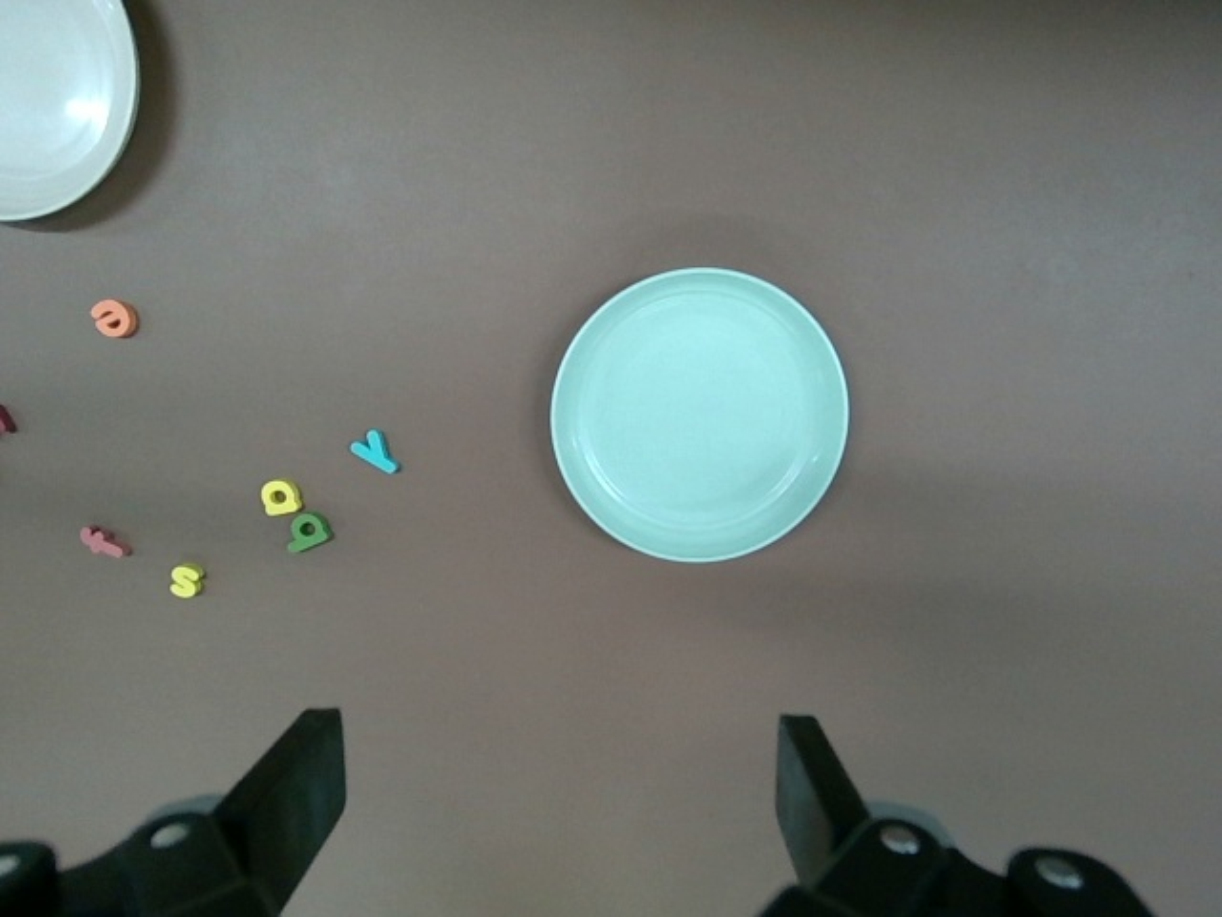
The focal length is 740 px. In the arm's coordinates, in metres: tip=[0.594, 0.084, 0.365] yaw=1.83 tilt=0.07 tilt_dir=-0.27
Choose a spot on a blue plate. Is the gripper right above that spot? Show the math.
Blue plate: at (701, 392)
Spot straight below the gripper: (613, 455)
Error right in the picture ≈ 0.061 m
Error up in the picture ≈ 0.043 m
Picture right, in the arm's axes = (cos(yaw), sin(yaw)) = (cos(1.83), sin(1.83)) = (-0.256, 0.967)
Picture up, in the arm's axes = (-sin(yaw), cos(yaw)) = (-0.967, -0.256)
Move = error right · picture right + error up · picture up = 0.061 · (-0.256, 0.967) + 0.043 · (-0.967, -0.256) = (-0.057, 0.048) m
Target = tip + move = (0.594, 0.084) + (-0.057, 0.048) = (0.537, 0.132) m
Length of the move = √((-0.057)² + 0.048²) = 0.075 m
Lined up (within 0.02 m)? 0.075 ≥ 0.02, so no
